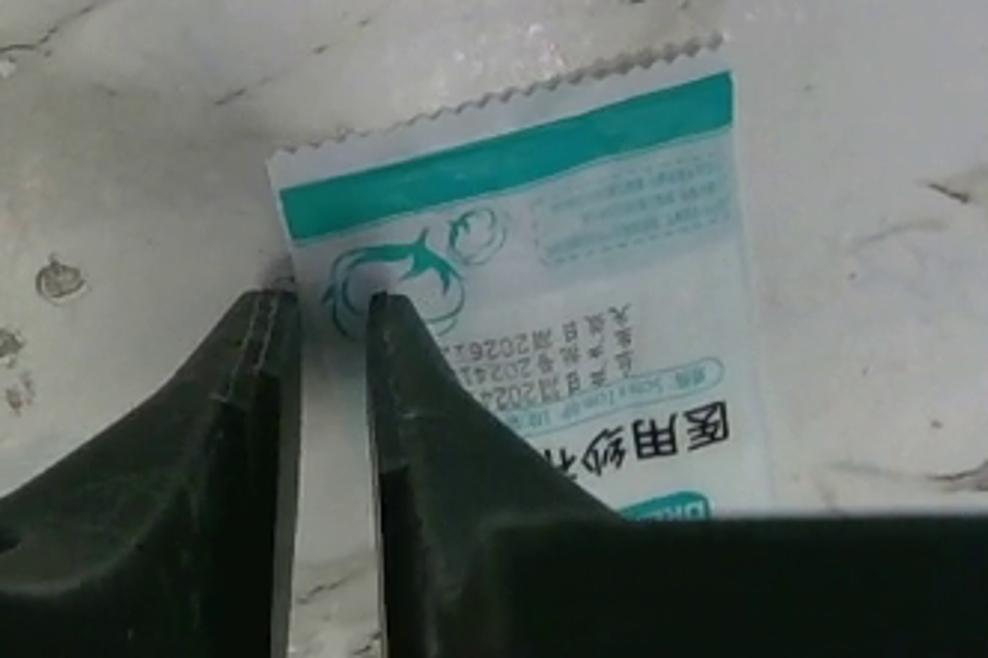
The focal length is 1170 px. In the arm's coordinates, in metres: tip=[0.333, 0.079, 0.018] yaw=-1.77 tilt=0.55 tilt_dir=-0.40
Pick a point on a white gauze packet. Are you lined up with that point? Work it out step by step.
White gauze packet: pixel (555, 224)
Where the gripper would land: (326, 307)
Offset right in the picture ≈ 0.031 m
Offset up in the picture ≈ 0.009 m
Picture right, in the arm's axes = (cos(yaw), sin(yaw)) = (cos(-1.77), sin(-1.77)) = (-0.198, -0.980)
Picture up, in the arm's axes = (-sin(yaw), cos(yaw)) = (0.980, -0.198)
Move = offset right · picture right + offset up · picture up = 0.031 · (-0.198, -0.980) + 0.009 · (0.980, -0.198) = (0.003, -0.032) m
Target = tip + move = (0.333, 0.079) + (0.003, -0.032) = (0.336, 0.047) m
Distance to move = √(0.003² + (-0.032)²) = 0.032 m
Lined up (within 0.02 m)? 0.032 ≥ 0.02, so no
